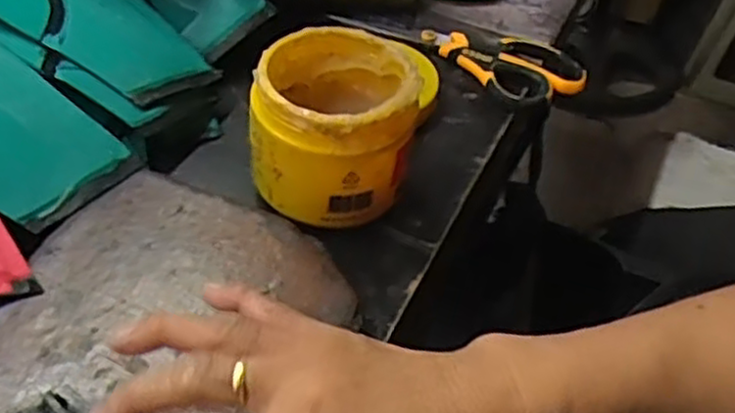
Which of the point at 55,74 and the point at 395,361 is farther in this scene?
the point at 55,74

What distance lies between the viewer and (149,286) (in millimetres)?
383

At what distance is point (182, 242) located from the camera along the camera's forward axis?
411mm

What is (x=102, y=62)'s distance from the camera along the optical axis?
1.512 feet

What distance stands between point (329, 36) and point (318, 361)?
22.3 centimetres

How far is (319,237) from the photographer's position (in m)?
0.428

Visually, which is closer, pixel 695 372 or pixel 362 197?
pixel 695 372

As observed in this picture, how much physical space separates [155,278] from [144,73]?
0.492 feet

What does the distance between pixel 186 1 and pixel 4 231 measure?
0.226m

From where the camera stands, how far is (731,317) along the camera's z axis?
328 millimetres

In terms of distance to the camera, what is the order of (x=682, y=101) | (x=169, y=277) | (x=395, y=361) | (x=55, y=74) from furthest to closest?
(x=682, y=101)
(x=55, y=74)
(x=169, y=277)
(x=395, y=361)

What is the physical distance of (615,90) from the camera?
6.069 feet

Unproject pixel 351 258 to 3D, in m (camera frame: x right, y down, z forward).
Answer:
(-0.009, 0.030, 0.427)

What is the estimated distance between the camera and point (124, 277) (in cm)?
38.7

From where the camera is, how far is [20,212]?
403 mm

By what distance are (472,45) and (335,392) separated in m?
0.380

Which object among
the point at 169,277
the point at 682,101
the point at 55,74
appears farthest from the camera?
the point at 682,101

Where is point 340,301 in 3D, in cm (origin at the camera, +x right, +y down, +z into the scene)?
(-1.4, 4.9, 39.0)

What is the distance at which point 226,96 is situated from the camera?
517mm

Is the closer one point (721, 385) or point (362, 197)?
point (721, 385)

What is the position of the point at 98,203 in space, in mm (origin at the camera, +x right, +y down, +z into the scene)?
(-151, -2, 423)

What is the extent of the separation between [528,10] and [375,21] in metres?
0.136

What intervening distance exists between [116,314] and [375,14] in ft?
1.118
